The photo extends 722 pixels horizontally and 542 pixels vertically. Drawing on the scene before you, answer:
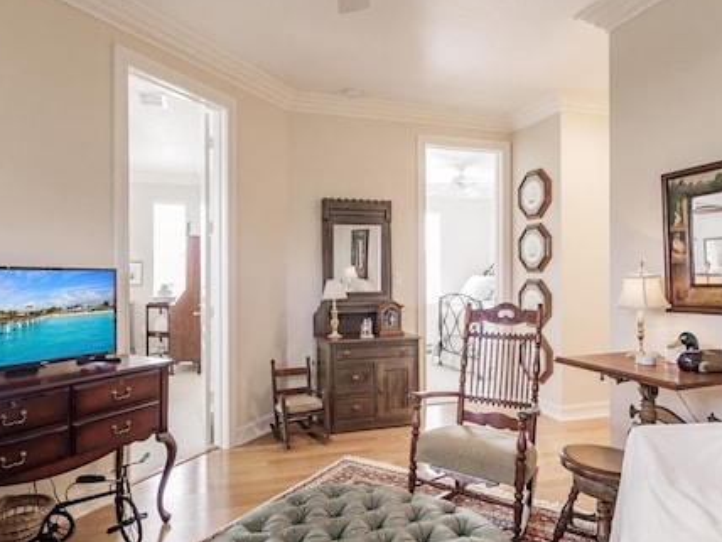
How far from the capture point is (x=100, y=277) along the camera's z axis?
2.63m

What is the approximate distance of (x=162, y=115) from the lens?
5.00 metres

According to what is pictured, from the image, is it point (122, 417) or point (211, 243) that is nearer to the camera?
point (122, 417)

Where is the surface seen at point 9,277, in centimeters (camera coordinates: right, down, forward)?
(-157, 3, 222)

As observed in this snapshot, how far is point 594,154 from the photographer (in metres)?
4.66

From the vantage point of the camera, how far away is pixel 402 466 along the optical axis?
3.51 metres

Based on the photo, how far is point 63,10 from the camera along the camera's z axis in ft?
8.78

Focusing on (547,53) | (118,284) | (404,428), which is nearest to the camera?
(118,284)

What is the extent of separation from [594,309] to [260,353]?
3.03 meters

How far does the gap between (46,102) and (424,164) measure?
3.34m

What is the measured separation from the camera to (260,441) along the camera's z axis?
159 inches

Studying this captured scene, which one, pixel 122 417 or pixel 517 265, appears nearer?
pixel 122 417

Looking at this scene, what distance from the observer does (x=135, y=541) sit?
251 centimetres

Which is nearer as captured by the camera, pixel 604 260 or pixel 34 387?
pixel 34 387

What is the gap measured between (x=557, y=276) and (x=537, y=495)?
214cm

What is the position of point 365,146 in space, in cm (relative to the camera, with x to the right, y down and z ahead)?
(4, -120, 479)

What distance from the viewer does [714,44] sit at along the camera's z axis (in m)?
2.45

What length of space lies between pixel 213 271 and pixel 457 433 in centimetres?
225

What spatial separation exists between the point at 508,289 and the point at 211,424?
3.14m

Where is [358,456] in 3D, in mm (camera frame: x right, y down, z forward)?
(-22, 1347, 3700)

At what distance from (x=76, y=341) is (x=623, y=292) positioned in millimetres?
2836

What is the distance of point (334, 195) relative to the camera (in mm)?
4699

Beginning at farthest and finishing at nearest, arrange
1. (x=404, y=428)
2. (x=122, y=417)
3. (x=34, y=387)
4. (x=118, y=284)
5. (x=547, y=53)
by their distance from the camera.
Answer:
(x=404, y=428)
(x=547, y=53)
(x=118, y=284)
(x=122, y=417)
(x=34, y=387)
